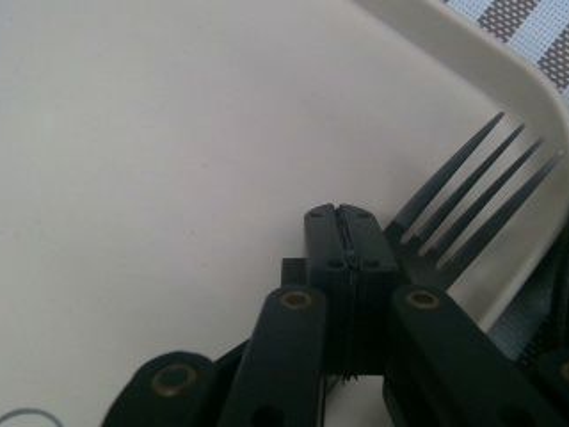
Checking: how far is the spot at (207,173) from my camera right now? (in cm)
12.0
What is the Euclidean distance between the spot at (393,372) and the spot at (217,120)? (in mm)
89
